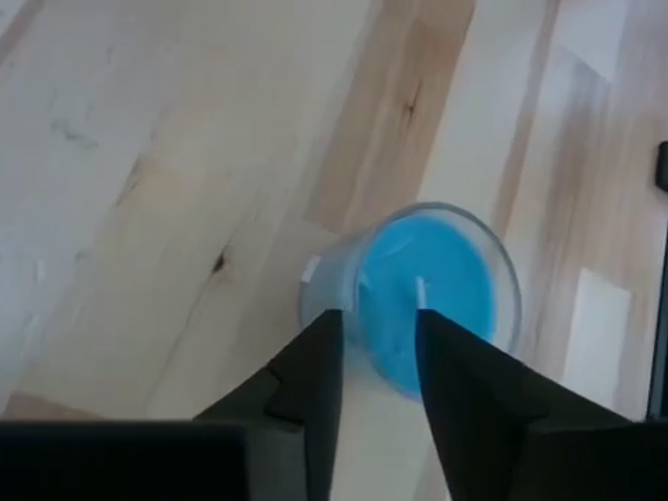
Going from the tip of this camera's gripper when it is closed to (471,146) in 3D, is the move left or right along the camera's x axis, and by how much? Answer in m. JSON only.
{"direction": "right", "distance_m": 0.044}

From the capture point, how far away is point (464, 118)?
0.185 meters

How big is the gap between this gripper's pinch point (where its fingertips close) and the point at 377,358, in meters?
0.009

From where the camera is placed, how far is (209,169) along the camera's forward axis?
14.1 cm

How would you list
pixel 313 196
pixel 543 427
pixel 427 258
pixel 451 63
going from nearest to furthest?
pixel 543 427 → pixel 427 258 → pixel 313 196 → pixel 451 63

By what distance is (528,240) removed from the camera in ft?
0.619

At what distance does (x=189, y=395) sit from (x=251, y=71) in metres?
0.105

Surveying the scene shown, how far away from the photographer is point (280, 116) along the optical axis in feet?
0.504

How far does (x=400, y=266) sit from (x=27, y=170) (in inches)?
4.09

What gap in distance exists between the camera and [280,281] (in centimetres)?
14.5

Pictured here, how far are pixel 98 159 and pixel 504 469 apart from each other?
0.417ft

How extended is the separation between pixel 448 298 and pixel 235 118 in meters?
0.088

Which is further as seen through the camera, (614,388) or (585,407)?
(614,388)

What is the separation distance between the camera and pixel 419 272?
122mm

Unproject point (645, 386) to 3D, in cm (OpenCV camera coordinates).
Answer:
(14.4, 6.3, 20.3)

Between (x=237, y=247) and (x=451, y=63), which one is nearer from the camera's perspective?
(x=237, y=247)

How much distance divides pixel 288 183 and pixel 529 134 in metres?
0.116

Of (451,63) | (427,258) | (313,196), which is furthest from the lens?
(451,63)

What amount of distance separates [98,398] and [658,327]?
0.238 meters

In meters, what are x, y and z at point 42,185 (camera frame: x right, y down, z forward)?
(-0.079, -0.018, 0.123)

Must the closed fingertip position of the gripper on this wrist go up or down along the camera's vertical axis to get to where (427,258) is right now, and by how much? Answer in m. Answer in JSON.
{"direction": "up", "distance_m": 0.018}

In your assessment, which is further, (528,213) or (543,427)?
(528,213)

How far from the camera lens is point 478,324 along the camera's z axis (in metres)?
0.127

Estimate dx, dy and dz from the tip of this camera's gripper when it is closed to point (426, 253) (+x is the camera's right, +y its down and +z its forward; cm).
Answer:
(1.4, -1.9, 1.5)

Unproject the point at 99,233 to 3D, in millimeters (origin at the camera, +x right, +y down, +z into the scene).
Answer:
(-66, -5, 127)

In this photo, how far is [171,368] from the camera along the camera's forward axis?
12.8 cm

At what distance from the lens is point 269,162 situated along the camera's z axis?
0.149 m
